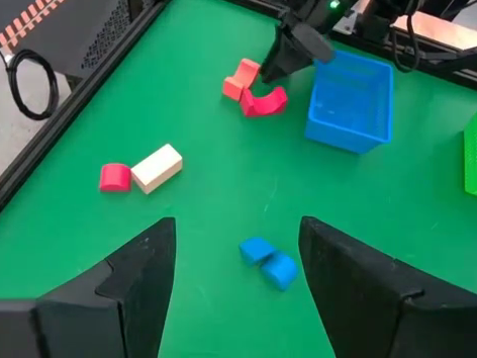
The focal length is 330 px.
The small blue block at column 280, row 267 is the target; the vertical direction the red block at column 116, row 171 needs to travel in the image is down.
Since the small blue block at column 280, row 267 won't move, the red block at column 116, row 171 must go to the right in the image to meet it.
